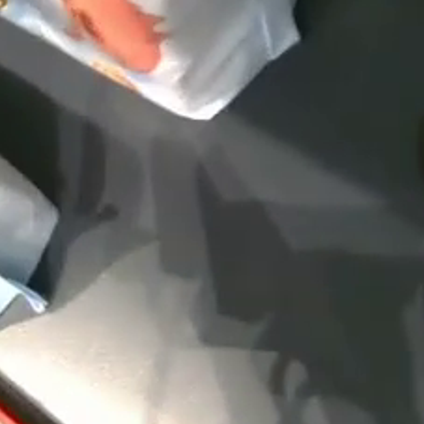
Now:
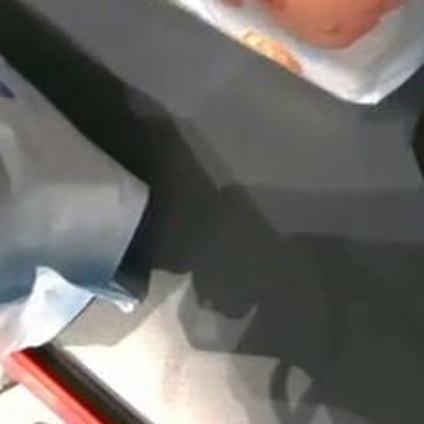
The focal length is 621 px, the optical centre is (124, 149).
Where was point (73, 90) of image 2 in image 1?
out of view
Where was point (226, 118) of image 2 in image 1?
[95, 134]
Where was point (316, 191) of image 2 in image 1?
[162, 190]
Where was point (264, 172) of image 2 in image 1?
[123, 176]
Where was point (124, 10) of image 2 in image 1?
[16, 47]
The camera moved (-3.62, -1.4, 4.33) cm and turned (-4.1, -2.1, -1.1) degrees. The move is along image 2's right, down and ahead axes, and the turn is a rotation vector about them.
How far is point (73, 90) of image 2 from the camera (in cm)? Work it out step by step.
Match in image 1: out of view, so can't triangulate
Estimated depth ≈ 22.9 cm
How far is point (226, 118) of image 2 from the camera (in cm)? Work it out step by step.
Match in image 1: (95, 134)
Lens distortion: small
With the camera's turn undone = (95, 134) rotated by (4.1, 2.1, 1.1) degrees = (118, 89)
Disparity in x = 118 - 226 = -108 px
Pixels from centre = 118 - 124 = -6 px
Depth = (focal length × move right - pixels from centre × move ahead) / disparity = (621 × (-3.62) - (-6) × 4.33) / (-108) = (-2248.02 - (-25.98)) / (-108) = -2222.04 / (-108) = 20.6 cm
